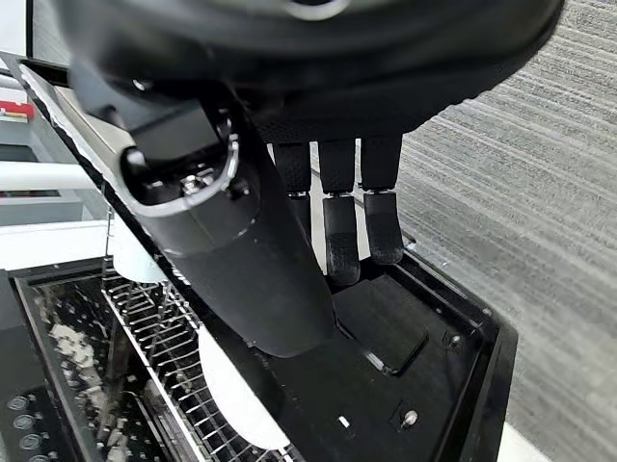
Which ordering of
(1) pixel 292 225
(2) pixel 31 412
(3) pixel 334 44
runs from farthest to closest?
(2) pixel 31 412
(1) pixel 292 225
(3) pixel 334 44

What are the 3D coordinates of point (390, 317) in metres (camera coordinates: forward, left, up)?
(0.192, -0.056, -0.052)

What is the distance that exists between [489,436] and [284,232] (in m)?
0.154

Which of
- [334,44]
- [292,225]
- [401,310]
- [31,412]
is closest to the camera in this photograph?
[334,44]

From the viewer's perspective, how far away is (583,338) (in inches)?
19.02

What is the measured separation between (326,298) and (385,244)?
0.071 m

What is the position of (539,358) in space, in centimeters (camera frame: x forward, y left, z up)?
(52.6, -42.6, -22.1)

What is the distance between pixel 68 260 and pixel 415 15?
623 millimetres

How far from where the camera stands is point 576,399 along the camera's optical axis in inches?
19.59

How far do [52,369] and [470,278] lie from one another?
686 mm

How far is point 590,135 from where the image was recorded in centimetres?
45.2

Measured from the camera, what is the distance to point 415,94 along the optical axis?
60 millimetres

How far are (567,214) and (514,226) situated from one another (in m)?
0.076

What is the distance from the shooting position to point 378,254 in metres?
0.150

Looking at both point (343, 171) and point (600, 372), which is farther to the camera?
point (600, 372)

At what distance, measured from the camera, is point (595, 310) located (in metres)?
0.470

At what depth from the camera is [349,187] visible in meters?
0.147

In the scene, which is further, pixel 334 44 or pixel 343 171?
pixel 343 171

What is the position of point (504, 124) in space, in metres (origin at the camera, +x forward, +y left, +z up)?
(0.520, -0.355, 0.203)

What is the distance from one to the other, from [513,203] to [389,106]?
22.96 inches

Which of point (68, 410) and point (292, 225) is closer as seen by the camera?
point (292, 225)

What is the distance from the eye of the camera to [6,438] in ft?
0.910

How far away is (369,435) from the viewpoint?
0.124m
